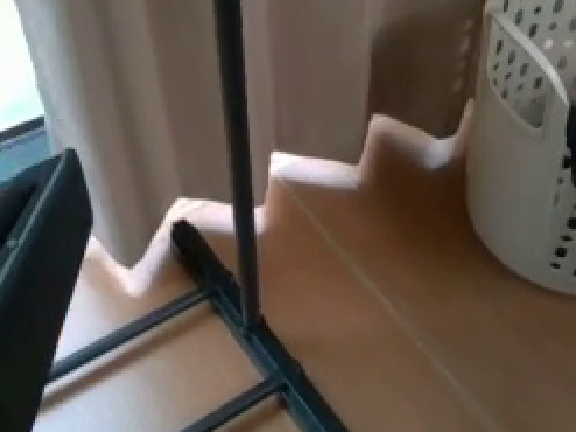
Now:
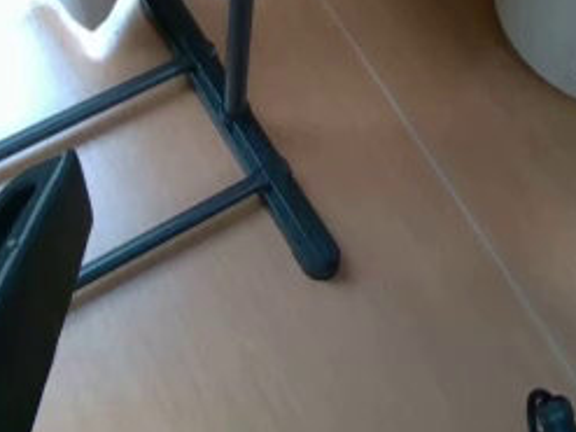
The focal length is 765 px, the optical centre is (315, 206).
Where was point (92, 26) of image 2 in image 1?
[129, 265]
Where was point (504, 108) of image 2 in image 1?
[491, 305]
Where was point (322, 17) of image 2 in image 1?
[325, 246]
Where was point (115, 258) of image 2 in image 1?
out of view
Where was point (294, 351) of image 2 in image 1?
out of view
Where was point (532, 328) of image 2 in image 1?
out of view
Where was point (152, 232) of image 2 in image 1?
out of view
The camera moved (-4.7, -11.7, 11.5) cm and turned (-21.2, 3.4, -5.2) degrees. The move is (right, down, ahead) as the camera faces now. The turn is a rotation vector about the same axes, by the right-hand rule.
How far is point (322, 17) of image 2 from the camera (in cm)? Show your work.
In image 1: (325, 246)
Lens distortion: small
Corrected for the turn = (325, 246) rotated by (21.2, -3.4, 5.2) degrees = (288, -47)
Parallax in y = -47 − 17 = -64 px
Pixels from centre = -47 − 206 = -253 px
Depth = (focal length × move down − pixels from centre × move ahead) / parallax = (765 × (-11.7) − (-253) × 11.5) / (-64) = (-8950.5 − (-2909.5)) / (-64) = -6041 / (-64) = 94.4 cm
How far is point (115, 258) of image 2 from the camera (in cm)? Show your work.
In image 1: out of view, so can't triangulate
Depth ≈ 80.7 cm
